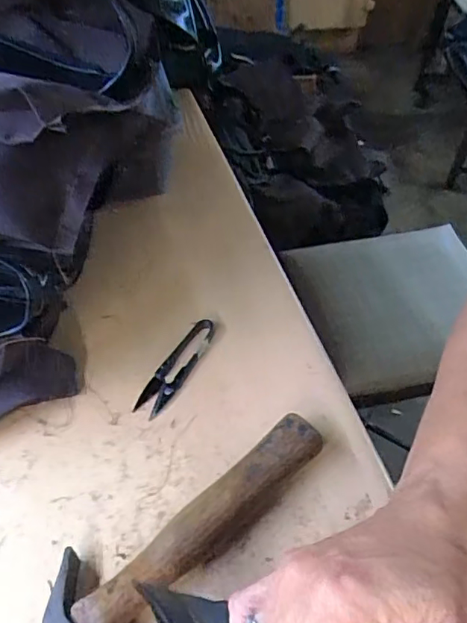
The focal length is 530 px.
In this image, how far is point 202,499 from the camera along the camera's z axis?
33.8 cm

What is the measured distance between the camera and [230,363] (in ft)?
1.426

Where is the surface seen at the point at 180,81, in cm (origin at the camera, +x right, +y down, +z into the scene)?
(-7.4, -32.5, 74.6)

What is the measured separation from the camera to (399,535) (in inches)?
7.40

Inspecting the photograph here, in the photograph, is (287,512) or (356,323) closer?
(287,512)

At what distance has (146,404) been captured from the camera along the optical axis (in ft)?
1.342

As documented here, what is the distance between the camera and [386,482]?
363 millimetres

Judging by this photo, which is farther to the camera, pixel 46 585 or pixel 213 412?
pixel 213 412

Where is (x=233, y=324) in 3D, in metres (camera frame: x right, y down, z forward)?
(0.000, 0.011, 0.468)

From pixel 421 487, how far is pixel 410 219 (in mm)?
1718

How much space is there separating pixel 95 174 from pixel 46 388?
0.163 metres

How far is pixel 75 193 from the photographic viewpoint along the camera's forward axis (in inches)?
14.22

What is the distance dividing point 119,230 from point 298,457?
29.4 centimetres

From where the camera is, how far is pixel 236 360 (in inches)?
17.22

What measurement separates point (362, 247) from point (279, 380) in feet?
1.726

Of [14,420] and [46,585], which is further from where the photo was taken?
[14,420]

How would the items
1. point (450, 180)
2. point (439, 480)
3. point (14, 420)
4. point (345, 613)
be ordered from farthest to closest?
point (450, 180)
point (14, 420)
point (439, 480)
point (345, 613)

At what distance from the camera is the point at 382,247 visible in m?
0.884

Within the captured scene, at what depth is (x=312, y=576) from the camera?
180 millimetres

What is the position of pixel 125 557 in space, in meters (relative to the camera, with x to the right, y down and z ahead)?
(-0.067, 0.153, 0.334)

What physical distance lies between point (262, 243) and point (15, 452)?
299mm

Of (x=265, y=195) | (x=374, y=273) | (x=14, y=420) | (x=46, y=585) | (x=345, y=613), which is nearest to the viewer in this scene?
(x=345, y=613)

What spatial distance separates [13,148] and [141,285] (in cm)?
19.4
